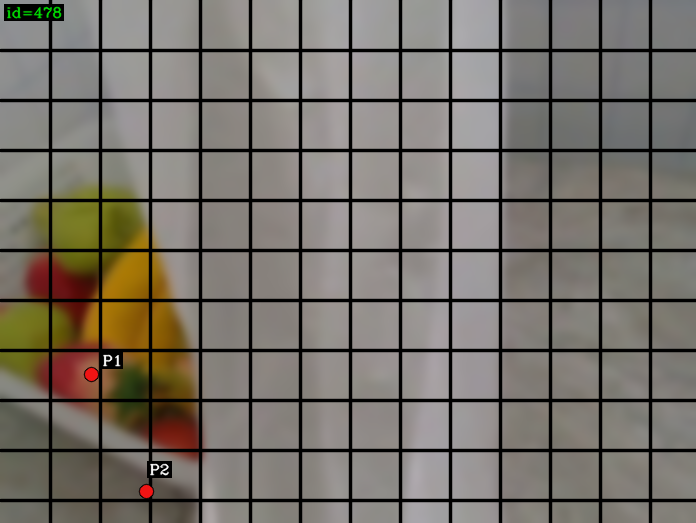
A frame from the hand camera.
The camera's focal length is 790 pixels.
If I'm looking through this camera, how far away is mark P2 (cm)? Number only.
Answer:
50.0
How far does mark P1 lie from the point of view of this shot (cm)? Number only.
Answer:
43.7
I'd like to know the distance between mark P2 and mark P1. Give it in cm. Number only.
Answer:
10.7
